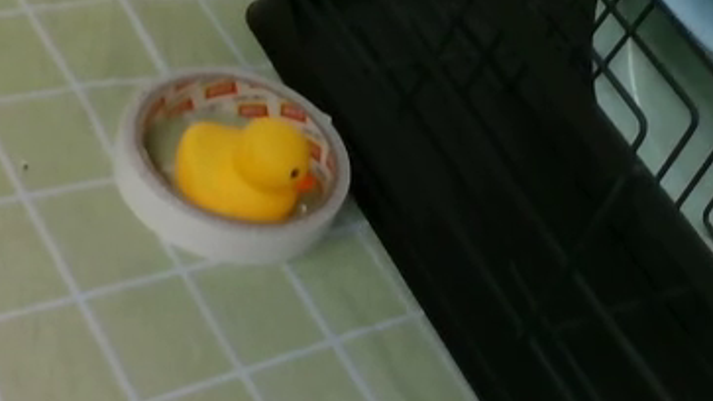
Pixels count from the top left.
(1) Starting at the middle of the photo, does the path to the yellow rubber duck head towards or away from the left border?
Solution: towards
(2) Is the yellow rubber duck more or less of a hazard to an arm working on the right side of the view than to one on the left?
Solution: less
